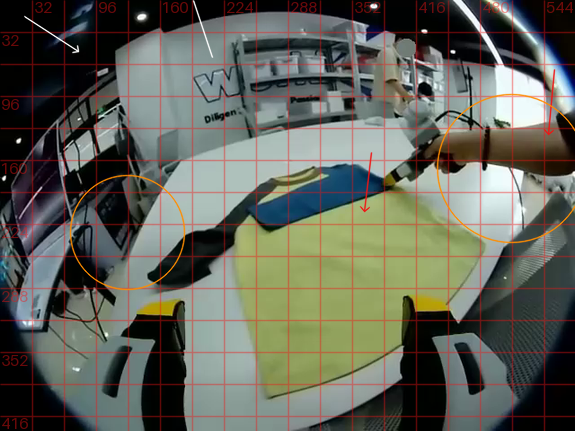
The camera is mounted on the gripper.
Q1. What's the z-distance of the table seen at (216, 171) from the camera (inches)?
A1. 25.3 inches

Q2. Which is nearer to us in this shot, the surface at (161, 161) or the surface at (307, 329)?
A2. the surface at (307, 329)

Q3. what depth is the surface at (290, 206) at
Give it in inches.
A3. 14.2 inches

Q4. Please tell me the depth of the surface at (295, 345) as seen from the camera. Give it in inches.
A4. 6.3 inches

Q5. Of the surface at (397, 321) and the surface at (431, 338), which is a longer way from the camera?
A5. the surface at (397, 321)

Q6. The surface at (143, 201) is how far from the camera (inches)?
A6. 73.4 inches

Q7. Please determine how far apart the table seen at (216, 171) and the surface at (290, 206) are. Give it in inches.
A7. 16.5 inches

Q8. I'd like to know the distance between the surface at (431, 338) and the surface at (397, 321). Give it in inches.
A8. 5.2 inches

